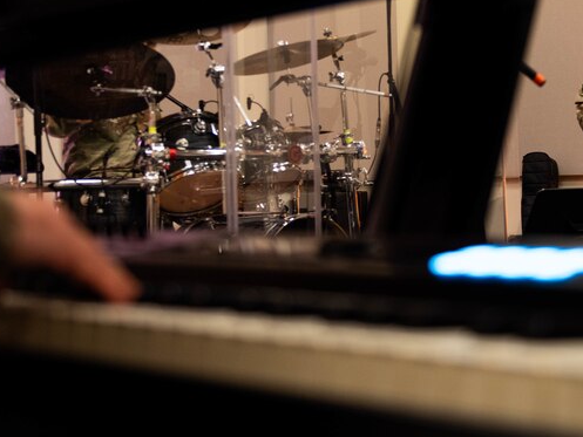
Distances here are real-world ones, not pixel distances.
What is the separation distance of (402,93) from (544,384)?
106 cm

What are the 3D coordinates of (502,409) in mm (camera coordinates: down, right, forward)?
(120, 132, 653)

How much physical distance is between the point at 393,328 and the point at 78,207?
9.92 feet

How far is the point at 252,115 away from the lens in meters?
5.77

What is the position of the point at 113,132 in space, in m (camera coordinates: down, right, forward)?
(-0.34, -0.70, 4.23)

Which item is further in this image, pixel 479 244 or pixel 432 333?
pixel 479 244

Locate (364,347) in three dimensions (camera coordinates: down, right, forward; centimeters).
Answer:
(9, 5, 75)

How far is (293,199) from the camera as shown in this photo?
4.70 m

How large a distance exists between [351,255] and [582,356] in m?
0.45

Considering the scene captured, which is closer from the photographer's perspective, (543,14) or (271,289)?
(271,289)

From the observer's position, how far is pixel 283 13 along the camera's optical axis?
1530 mm

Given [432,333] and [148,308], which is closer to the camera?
[432,333]

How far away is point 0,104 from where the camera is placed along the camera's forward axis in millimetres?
5492

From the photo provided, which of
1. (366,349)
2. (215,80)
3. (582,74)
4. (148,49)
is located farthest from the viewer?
(582,74)

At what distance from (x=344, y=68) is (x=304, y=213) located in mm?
1078

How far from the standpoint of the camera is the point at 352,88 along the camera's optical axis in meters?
5.39

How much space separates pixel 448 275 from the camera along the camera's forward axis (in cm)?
90

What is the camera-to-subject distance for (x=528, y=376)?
0.64 metres

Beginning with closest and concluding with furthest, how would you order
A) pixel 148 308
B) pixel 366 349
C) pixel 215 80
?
pixel 366 349 → pixel 148 308 → pixel 215 80

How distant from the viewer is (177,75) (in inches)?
186

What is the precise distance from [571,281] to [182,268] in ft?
1.56

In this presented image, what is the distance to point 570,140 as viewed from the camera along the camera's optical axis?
8328 millimetres

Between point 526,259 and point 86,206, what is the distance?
304cm
